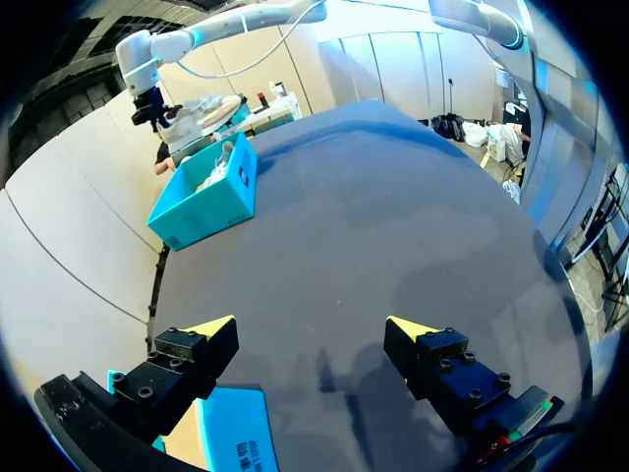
Question: the depth at the shoebox seen at (212,202), in cm? A rough figure will do. Just the number.
Answer: 46

Question: depth from camera for the spot at (134,243)
(in cm) A rough figure will do. Just the number.
Answer: 147

Question: How much distance separates the camera from the spot at (411,401), in cm? A rough figure will do. Just the number.
Answer: 20

Question: So how far is the shoe seen at (202,110) from the shoebox seen at (212,202), in cm? A rough figure will do. Just the number.
Answer: 27

Question: Does the shoe seen at (202,110) or the spot at (427,401) sit farther from the camera?
Answer: shoe seen at (202,110)

Question: dist the spot at (290,70) to the spot at (252,304), in cm? A rough figure will do. Just the number.
Answer: 224

Question: How far off is the spot at (463,141) from the spot at (134,243), in cm? A rough figure will do. Just the number.
Answer: 360

